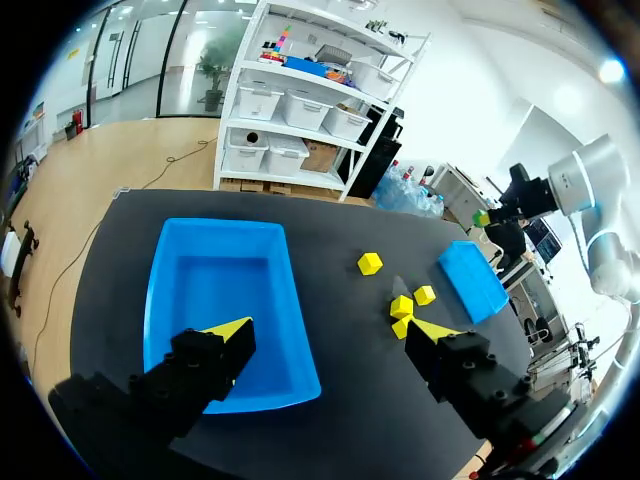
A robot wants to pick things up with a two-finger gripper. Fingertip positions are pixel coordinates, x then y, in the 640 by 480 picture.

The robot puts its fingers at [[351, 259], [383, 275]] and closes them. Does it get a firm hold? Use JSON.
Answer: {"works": true}

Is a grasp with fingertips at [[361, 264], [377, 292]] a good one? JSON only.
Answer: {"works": false, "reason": "finger_hits_object"}

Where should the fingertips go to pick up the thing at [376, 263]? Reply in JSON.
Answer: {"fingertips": [[361, 253], [375, 280]]}

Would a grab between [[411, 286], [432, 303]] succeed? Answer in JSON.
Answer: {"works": true}

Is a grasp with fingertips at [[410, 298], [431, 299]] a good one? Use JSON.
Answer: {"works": true}

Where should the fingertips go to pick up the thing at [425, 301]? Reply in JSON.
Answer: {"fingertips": [[415, 289], [427, 307]]}

